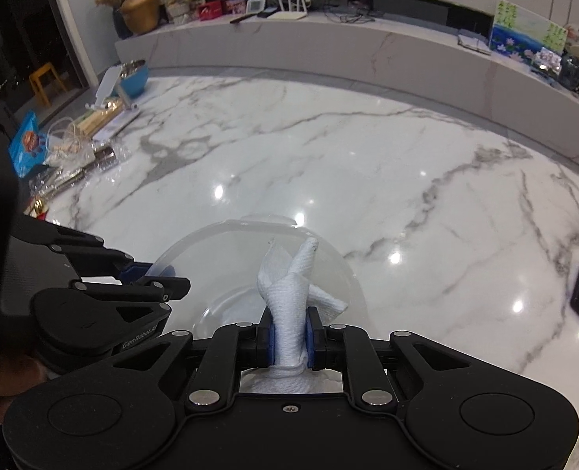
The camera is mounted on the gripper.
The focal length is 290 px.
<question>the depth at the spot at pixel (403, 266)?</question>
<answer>26.6cm.</answer>
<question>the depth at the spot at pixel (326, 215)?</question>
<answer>31.0cm.</answer>
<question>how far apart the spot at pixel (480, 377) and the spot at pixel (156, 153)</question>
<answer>Somewhere around 47.0cm.</answer>
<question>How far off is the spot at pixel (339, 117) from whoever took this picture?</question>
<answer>It's 41.9cm away.</answer>
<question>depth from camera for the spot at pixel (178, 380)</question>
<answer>Depth: 7.0cm.</answer>
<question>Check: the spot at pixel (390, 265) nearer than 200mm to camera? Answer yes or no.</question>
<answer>no</answer>
